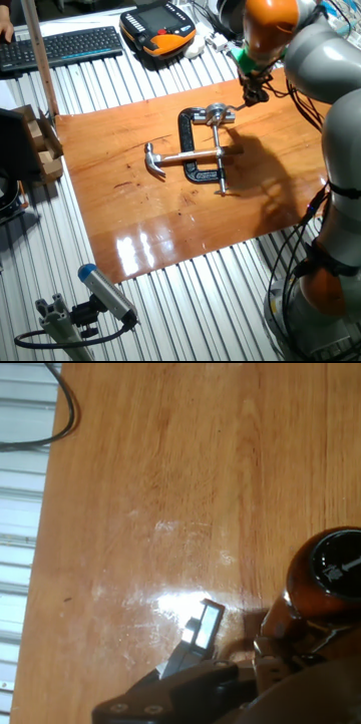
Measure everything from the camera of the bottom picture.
* **point-to-point distance the surface at (x=121, y=621)–the surface at (x=40, y=665):** 8.5 cm
* **the surface at (x=298, y=474) depth:** 40.8 cm
* **the surface at (x=35, y=634) observed depth:** 42.5 cm
* **the surface at (x=121, y=621) z distance from camera:** 41.5 cm
* **the surface at (x=133, y=543) depth estimate:** 42.2 cm
* **the surface at (x=299, y=463) depth (from camera):** 40.9 cm
* **depth to the surface at (x=40, y=665):** 42.1 cm
